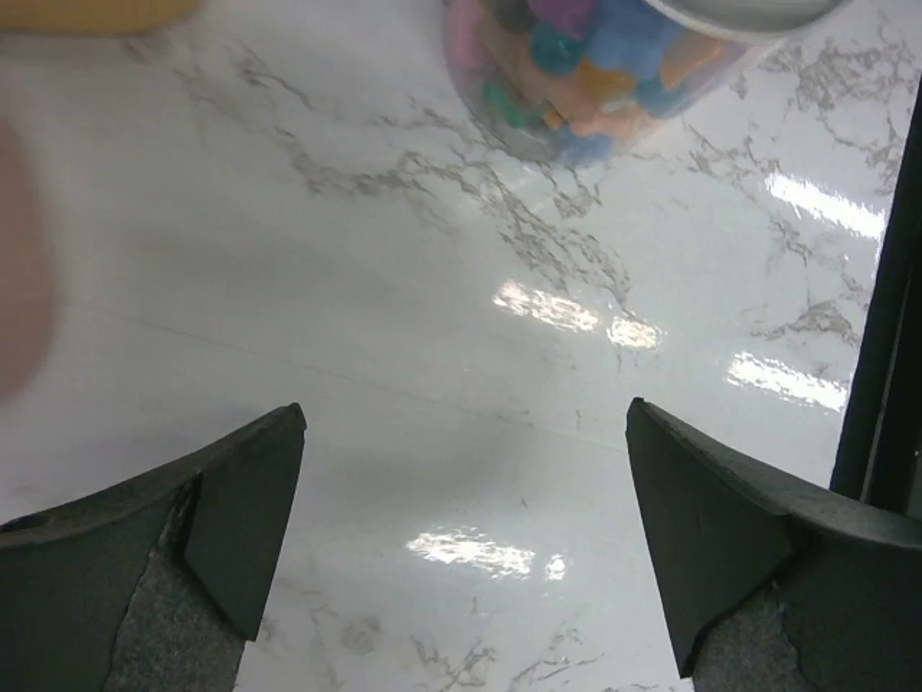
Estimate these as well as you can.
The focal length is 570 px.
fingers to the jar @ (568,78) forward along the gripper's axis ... 3 in
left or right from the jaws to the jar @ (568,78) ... right
